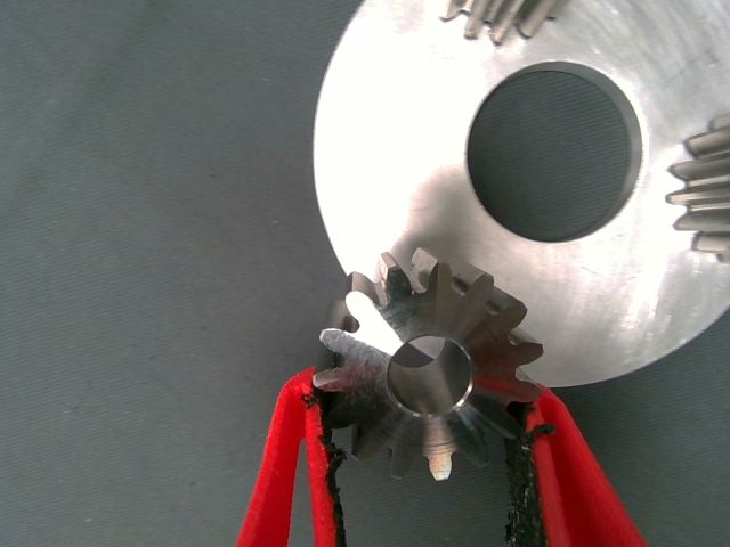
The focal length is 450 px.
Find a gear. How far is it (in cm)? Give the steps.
Location: (441, 331)
Edge pixels: (388, 446), (477, 269)
Apparent span = √((477 - 388)² + (446 - 269)²) = 198 px
Real span ≈ 3.7 cm
Distance from the camera = focal length · real span / apparent span = 450 · 3.7 / 198 = 8.4 cm
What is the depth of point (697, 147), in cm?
12.1
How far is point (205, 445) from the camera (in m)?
0.143
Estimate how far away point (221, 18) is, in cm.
12.9
